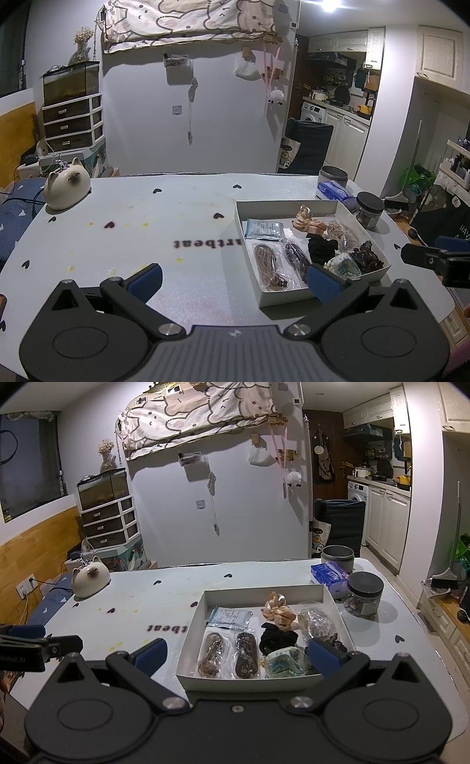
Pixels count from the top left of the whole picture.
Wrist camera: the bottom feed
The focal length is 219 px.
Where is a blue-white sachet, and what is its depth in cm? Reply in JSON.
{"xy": [231, 617], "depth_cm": 53.5}
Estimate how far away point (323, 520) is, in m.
1.33
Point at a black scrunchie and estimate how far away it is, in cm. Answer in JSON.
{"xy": [277, 637], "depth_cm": 42.1}
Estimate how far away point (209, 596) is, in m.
0.58
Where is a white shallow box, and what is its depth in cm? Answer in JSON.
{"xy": [265, 591], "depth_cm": 56.2}
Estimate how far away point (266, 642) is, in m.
0.43
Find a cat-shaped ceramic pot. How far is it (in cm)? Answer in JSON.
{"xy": [89, 577], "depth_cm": 70.0}
